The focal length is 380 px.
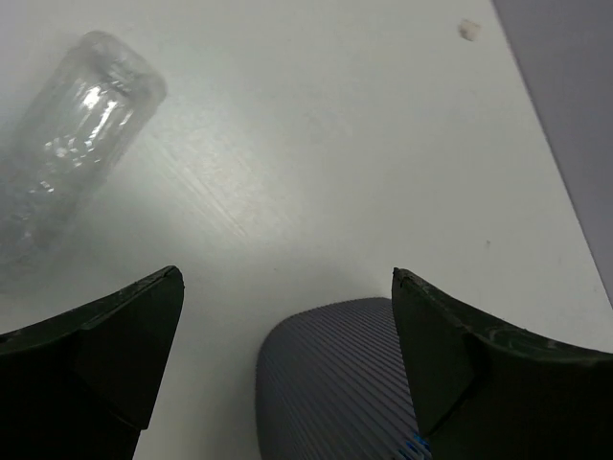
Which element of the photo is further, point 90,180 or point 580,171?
point 580,171

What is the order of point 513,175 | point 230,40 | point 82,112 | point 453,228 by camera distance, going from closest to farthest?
point 82,112, point 230,40, point 453,228, point 513,175

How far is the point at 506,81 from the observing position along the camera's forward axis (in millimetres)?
469

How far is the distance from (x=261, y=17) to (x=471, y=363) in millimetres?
339

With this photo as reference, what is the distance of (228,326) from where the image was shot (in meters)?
0.360

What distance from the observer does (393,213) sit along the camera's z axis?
42.5 cm

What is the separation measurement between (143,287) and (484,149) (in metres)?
0.469

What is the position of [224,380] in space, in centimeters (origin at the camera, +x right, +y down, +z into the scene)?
(-7.3, 14.4, 36.7)

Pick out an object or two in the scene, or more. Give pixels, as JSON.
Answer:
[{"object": "clear bottle", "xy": [72, 152]}]

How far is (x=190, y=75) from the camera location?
312mm

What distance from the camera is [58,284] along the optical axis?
293 mm

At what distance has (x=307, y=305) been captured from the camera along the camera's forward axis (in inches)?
15.54

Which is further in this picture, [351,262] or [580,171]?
[580,171]

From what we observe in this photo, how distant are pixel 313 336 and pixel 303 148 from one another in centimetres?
17.7

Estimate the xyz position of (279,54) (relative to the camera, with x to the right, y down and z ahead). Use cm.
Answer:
(-1.8, -16.4, 34.1)

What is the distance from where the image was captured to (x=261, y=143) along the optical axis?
13.68 inches

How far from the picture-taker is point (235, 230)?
0.349 m

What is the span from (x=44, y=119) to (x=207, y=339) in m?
0.224
